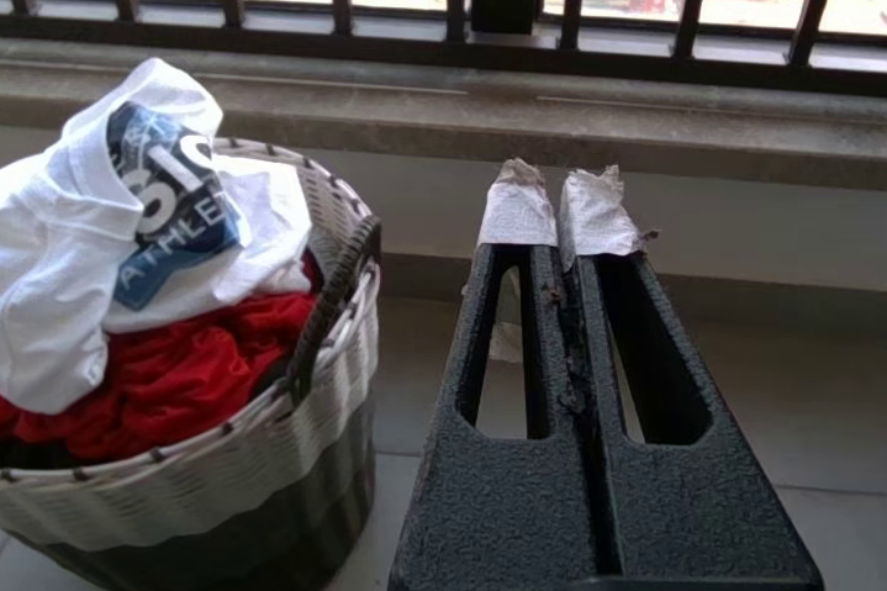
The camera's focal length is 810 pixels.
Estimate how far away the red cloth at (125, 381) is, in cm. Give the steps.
Actual size ≈ 7.5 cm
Endpoints: (118, 335), (137, 453)
Apparent size = √((137 − 118)² + (453 − 335)²) = 120 px
Distance = focal length × actual size / apparent size = 810 × 7.5 / 120 = 50.6 cm
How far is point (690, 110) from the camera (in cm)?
89.2
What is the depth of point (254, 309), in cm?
56.1
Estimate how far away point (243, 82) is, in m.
0.93
